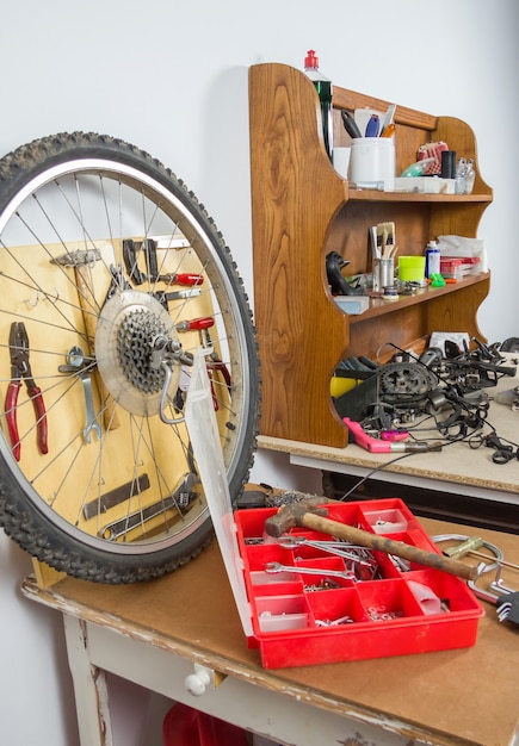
(1) What depth would a depth sensor at the camera report for the white cup with pens seen at (371, 150)? Roughly is fine.
Solution: Approx. 7 feet
(2) What depth would a depth sensor at the camera report for the red plastic organizer tray seen at (348, 598)? Roughly is fine.
Solution: Approx. 4 feet
(3) What depth would a depth sensor at the camera report for the hammer seen at (358, 535)? Roughly is fine.
Solution: Approx. 4 feet
(4) What depth would a depth sensor at the camera report for the open-end wrench seen at (326, 547)? Roughly is fine.
Solution: Approx. 5 feet
(5) What depth would a depth sensor at the camera report for the surface at (365, 384)? Roughly is fine.
Solution: Approx. 6 feet
(6) What depth would a depth sensor at the camera report for the surface at (218, 57)? Roughly is fine.
Solution: Approx. 6 feet
(7) Range to the surface at (109, 559)? Roughly is fine.
Solution: Approx. 4 feet
